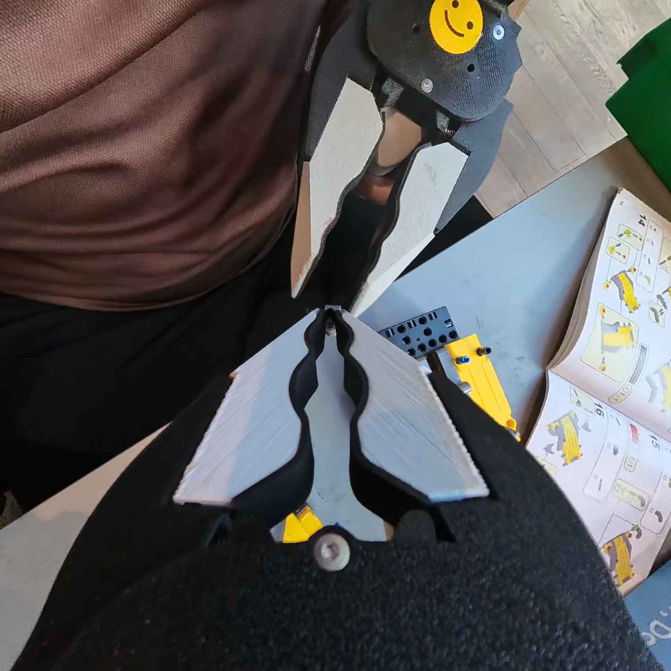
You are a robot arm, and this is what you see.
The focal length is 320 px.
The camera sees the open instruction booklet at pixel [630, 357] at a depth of 240 millimetres.
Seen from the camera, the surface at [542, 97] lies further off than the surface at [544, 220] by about 960 millimetres.
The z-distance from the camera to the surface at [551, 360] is 251 millimetres.
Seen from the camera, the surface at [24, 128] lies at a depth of 152 millimetres.
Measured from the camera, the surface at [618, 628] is 46 millimetres away.
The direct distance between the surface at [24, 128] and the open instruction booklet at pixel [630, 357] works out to 391 millimetres.
